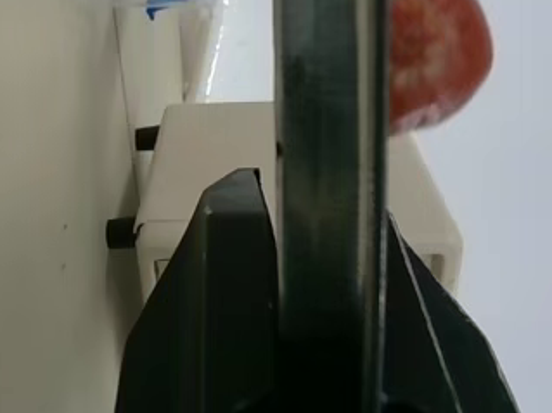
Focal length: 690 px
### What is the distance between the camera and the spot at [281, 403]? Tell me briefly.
2.4 in or so.

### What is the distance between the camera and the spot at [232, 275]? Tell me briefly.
2.8 in or so.

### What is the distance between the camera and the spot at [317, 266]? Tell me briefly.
2.3 in or so.

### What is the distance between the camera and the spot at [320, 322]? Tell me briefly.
2.4 in or so.

